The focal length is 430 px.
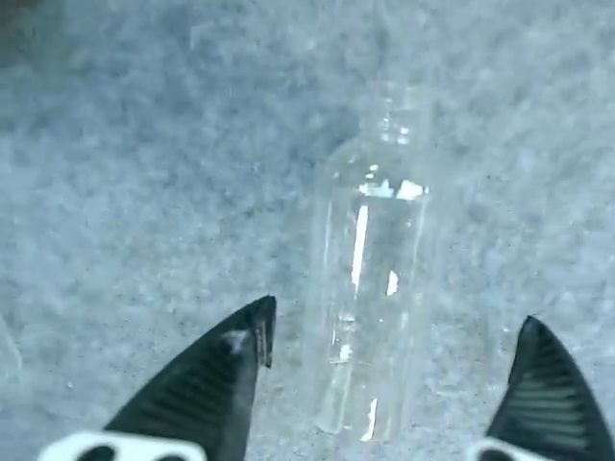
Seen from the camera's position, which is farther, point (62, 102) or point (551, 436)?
point (62, 102)

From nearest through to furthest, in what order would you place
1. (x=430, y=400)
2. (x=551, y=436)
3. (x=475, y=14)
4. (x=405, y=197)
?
(x=551, y=436) < (x=475, y=14) < (x=405, y=197) < (x=430, y=400)

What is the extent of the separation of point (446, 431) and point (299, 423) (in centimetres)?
6.4

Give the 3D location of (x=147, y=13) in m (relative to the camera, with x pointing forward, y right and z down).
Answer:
(0.131, -0.052, -0.065)

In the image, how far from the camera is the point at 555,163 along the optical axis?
146 mm

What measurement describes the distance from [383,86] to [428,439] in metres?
0.151

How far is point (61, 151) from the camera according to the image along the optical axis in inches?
5.78

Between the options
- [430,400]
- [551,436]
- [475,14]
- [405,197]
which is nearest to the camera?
[551,436]

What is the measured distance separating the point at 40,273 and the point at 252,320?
0.104m

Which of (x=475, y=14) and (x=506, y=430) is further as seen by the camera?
(x=475, y=14)

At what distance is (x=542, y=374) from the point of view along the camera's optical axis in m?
0.093

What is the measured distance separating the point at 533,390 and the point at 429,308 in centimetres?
7.9

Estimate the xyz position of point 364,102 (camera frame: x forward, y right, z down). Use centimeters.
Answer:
(13.9, 1.5, -4.1)

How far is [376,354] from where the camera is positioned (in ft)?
0.581

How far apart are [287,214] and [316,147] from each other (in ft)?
0.086

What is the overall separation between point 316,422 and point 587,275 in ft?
0.409

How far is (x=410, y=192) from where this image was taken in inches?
5.93

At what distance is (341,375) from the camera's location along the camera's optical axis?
0.181 m

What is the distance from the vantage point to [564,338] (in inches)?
6.71

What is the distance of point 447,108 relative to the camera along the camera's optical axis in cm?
14.0

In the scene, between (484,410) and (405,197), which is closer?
(405,197)

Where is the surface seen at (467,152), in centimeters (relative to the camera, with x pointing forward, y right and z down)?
(14.5, 5.0, -2.6)

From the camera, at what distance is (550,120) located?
0.141m
